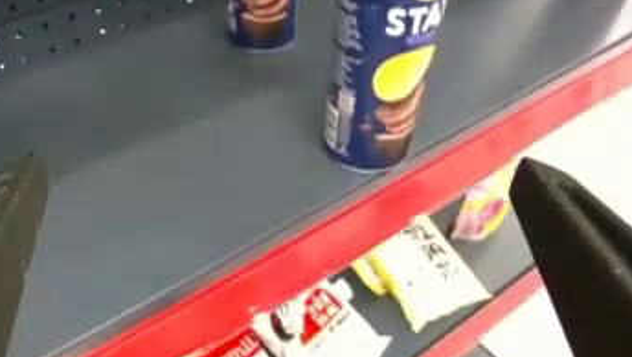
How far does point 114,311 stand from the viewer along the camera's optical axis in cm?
34.3

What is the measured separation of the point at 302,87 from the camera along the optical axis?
52.3 centimetres

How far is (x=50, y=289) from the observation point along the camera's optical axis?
0.351 metres

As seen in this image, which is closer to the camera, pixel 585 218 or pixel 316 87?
pixel 585 218

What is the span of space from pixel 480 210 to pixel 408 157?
53.6 cm

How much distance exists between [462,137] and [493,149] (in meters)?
0.037

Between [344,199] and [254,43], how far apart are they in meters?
0.206

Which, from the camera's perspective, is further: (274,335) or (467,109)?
(274,335)

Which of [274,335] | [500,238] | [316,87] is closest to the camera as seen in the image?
[316,87]

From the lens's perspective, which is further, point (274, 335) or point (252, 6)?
point (274, 335)

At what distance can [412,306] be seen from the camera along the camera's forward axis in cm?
85.2

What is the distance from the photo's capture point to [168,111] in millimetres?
493

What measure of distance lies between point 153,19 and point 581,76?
396mm

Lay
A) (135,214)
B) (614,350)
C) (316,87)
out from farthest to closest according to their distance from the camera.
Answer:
(316,87) → (135,214) → (614,350)

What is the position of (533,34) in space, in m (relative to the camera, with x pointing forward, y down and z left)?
(0.602, -0.135, -0.201)

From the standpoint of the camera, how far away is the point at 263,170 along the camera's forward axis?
1.456 ft

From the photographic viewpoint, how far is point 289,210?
1.355ft

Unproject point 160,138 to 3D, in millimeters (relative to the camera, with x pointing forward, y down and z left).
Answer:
(466, -31, 124)

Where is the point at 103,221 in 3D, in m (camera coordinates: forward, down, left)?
(0.397, 0.030, 0.146)

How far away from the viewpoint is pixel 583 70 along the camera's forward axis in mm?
561

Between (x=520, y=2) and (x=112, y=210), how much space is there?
47.1cm

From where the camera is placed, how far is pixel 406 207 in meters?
0.455

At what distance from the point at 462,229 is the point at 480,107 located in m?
0.492
